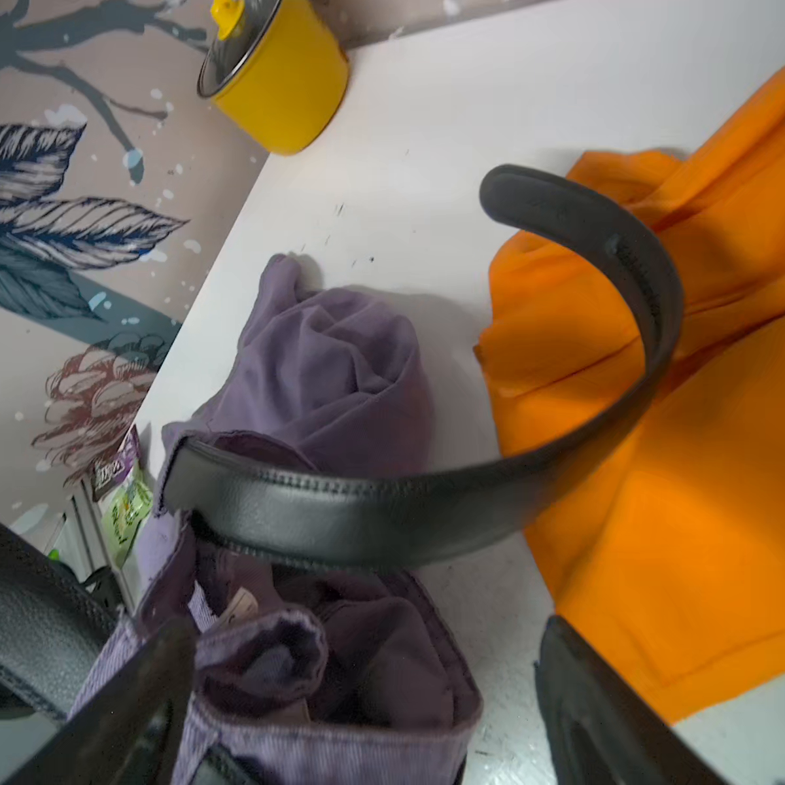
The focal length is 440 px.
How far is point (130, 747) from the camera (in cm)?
7.2
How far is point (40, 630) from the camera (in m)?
0.144
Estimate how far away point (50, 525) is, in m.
0.717
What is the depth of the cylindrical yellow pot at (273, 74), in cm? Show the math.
Actual size ≈ 17.9 cm
Edges: (205, 60), (346, 86)
Apparent size = √((346 - 205)² + (86 - 60)²) = 143 px
Depth = focal length × actual size / apparent size = 440 × 17.9 / 143 = 55.1 cm
